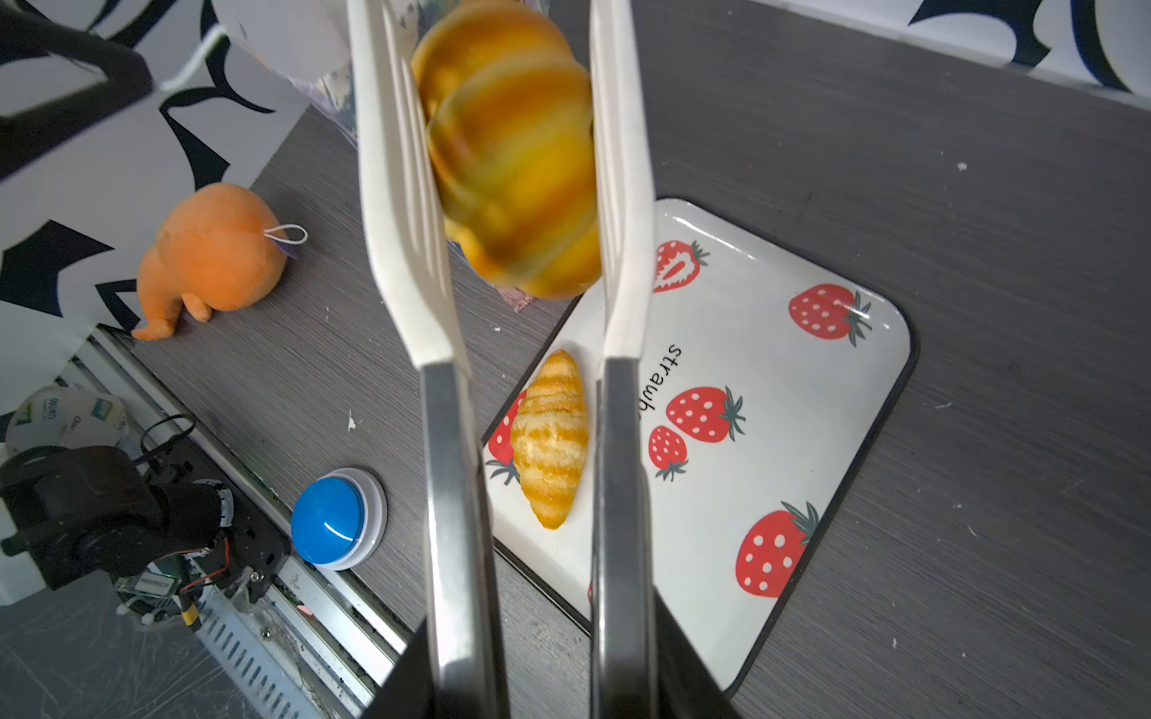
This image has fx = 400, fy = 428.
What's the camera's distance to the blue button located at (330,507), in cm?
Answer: 36.9 cm
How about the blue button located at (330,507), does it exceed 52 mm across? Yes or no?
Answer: yes
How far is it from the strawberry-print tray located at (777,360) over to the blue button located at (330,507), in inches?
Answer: 16.5 in
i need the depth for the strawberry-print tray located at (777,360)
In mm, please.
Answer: 352 mm
